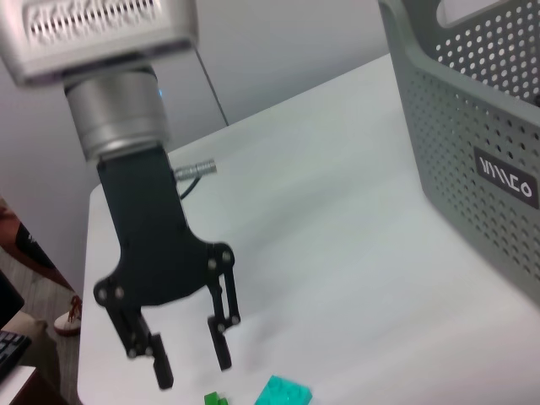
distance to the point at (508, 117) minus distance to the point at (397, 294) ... -12.2 cm
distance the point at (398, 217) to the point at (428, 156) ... 7.7 cm
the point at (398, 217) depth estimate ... 46.1 cm
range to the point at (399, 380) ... 33.6 cm
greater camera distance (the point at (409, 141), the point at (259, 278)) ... the point at (409, 141)
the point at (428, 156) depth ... 40.2 cm
